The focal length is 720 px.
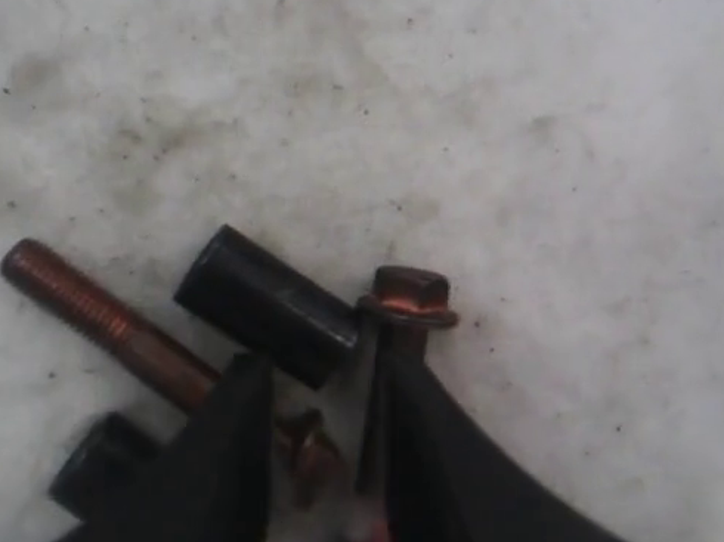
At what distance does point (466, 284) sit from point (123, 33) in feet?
0.288

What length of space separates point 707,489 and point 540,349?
5.3 centimetres

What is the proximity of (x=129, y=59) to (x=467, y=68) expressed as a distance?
0.071 metres

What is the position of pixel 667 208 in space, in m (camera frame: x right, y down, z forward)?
(0.069, -0.014, 0.169)

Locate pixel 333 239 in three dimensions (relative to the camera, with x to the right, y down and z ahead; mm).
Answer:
(-6, -6, 152)

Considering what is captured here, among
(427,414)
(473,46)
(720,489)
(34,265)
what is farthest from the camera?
(720,489)

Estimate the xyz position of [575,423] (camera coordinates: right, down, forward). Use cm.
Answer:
(4.7, 3.3, 16.8)

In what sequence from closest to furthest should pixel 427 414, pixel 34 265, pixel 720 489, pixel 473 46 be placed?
pixel 427 414
pixel 34 265
pixel 473 46
pixel 720 489

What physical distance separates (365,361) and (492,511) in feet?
0.262

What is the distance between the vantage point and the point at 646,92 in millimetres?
165

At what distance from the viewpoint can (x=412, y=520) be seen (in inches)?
3.94

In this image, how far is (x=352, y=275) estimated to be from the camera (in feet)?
0.503

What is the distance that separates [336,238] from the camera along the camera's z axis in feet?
0.498

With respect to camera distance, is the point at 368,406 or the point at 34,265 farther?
the point at 368,406

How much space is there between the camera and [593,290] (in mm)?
166

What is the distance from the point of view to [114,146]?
0.459ft

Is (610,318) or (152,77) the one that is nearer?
(152,77)

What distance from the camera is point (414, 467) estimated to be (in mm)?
98

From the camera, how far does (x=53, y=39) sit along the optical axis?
0.445 feet

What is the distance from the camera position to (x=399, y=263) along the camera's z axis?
156mm

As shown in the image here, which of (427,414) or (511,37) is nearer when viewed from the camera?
(427,414)

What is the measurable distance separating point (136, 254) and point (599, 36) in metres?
0.111
